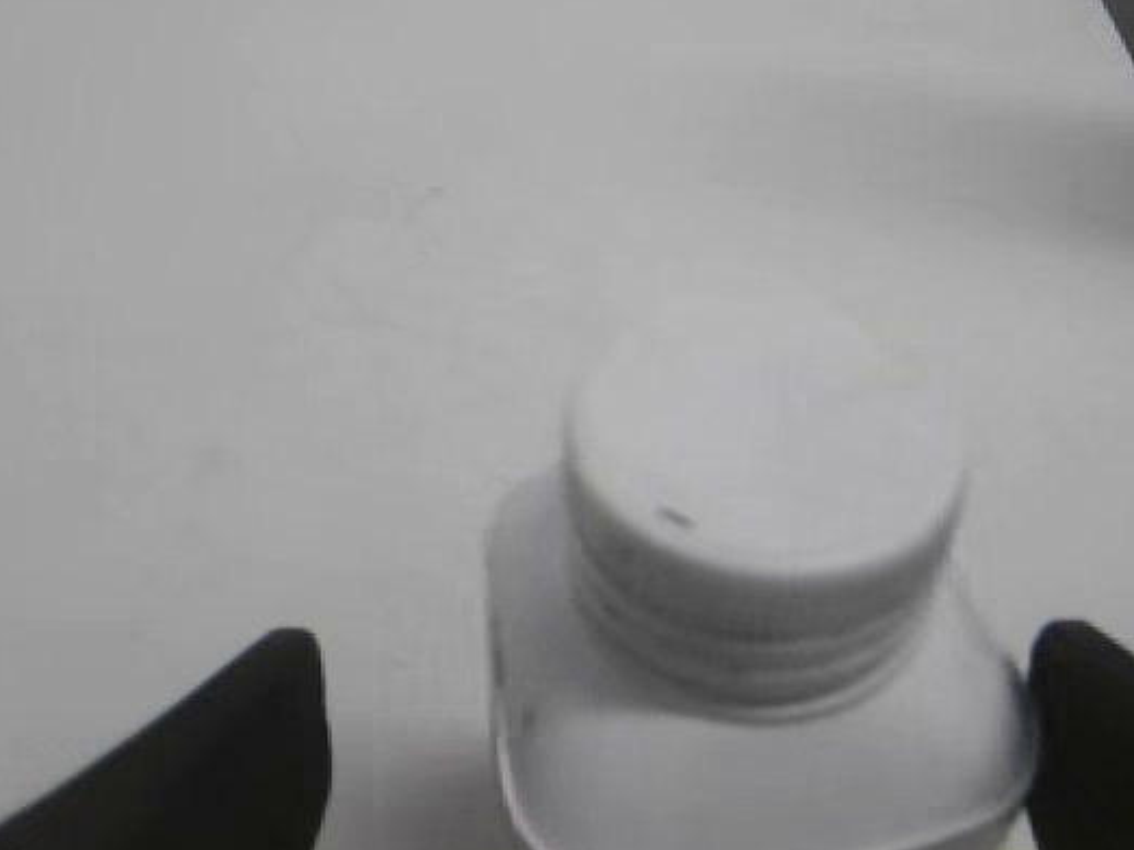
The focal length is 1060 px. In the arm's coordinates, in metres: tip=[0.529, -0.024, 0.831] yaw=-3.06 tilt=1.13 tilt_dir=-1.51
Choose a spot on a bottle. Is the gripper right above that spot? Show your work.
Bottle: at (757, 770)
Going straight down, the gripper lands at: (674, 704)
Offset right in the picture ≈ 0.007 m
Offset up in the picture ≈ -0.013 m
Picture right, in the arm's axes = (cos(yaw), sin(yaw)) = (cos(-3.06), sin(-3.06)) = (-0.997, -0.082)
Picture up, in the arm's axes = (-sin(yaw), cos(yaw)) = (0.082, -0.997)
Move = offset right · picture right + offset up · picture up = 0.007 · (-0.997, -0.082) + (-0.013) · (0.082, -0.997) = (-0.008, 0.012) m
Target = tip + move = (0.529, -0.024) + (-0.008, 0.012) = (0.521, -0.012) m
Distance to move = √((-0.008)² + 0.012²) = 0.014 m
Lined up (within 0.02 m)? 0.014 < 0.02, so yes
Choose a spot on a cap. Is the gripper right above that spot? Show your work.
Cap: at (762, 473)
Going straight down, the gripper lands at: (674, 704)
Offset right in the picture ≈ 0.006 m
Offset up in the picture ≈ 0.005 m
Picture right, in the arm's axes = (cos(yaw), sin(yaw)) = (cos(-3.06), sin(-3.06)) = (-0.997, -0.082)
Picture up, in the arm's axes = (-sin(yaw), cos(yaw)) = (0.082, -0.997)
Move = offset right · picture right + offset up · picture up = 0.006 · (-0.997, -0.082) + 0.005 · (0.082, -0.997) = (-0.006, -0.005) m
Target = tip + move = (0.529, -0.024) + (-0.006, -0.005) = (0.523, -0.029) m
Distance to move = √((-0.006)² + (-0.005)²) = 0.008 m
Lined up (within 0.02 m)? 0.008 < 0.02, so yes
